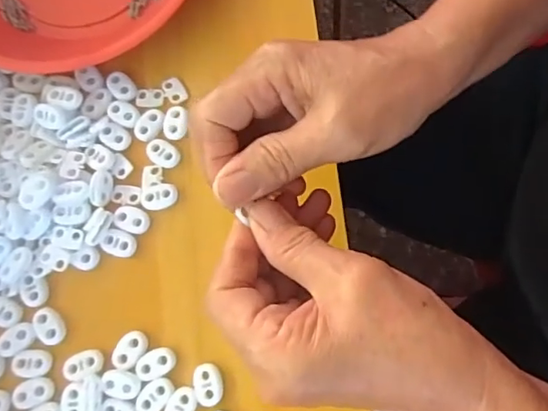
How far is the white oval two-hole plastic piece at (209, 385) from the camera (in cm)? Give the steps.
Opposite edges: (208, 363), (208, 407)
True span ≈ 2.5 cm
Span in pixels = 407 - 363 = 44 px
Focal length ≈ 530 px
Depth = focal length · true span / span in pixels = 530 · 2.5 / 44 = 30.1 cm
